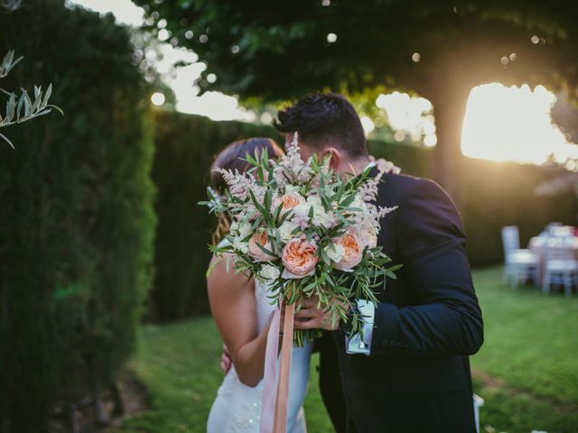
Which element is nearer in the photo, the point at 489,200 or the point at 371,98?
the point at 371,98

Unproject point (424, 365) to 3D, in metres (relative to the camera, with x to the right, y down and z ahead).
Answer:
(0.61, 0.67, 1.87)

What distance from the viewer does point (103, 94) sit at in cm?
436

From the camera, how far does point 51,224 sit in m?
3.79

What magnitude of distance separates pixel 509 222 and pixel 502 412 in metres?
13.5

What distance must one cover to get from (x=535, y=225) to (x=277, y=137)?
44.1 feet

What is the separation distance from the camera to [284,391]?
157 cm

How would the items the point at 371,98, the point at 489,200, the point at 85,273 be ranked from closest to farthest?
the point at 85,273
the point at 371,98
the point at 489,200

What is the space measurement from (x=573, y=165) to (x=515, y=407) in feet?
55.8

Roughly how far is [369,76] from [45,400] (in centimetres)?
448

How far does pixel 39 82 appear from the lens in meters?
3.63

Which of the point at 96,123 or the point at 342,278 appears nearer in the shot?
the point at 342,278

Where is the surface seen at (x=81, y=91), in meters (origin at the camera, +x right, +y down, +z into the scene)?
(-2.06, -1.24, 4.16)

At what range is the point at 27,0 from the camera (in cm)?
354

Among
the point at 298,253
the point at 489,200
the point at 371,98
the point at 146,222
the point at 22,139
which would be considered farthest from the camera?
the point at 489,200

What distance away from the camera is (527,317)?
8.34 m

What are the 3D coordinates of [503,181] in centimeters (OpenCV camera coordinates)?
(823, -133, 1606)

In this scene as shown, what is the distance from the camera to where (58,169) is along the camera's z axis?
3852 millimetres

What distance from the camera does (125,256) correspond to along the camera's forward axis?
4684 millimetres

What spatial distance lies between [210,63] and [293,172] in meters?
3.43

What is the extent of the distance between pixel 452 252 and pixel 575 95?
4.69 m

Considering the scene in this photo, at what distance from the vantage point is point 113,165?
4480mm

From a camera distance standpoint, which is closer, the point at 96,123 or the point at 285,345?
the point at 285,345
